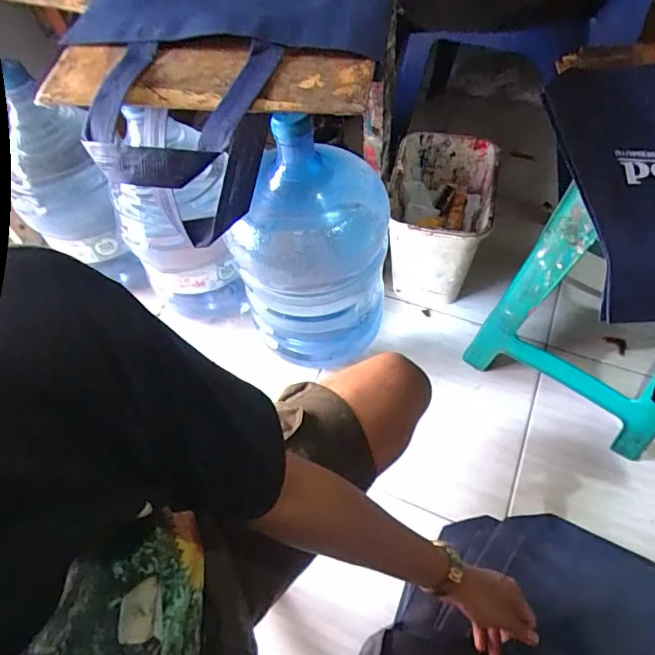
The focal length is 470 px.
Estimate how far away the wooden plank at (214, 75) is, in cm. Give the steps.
Opposite edges: (49, 71), (371, 80)
Real size ≈ 27.6 cm
Size in the image = √((371 − 49)² + (80 − 71)²) = 322 px
Distance from the camera = focal length × real size / size in the image = 470 × 27.6 / 322 = 40.3 cm
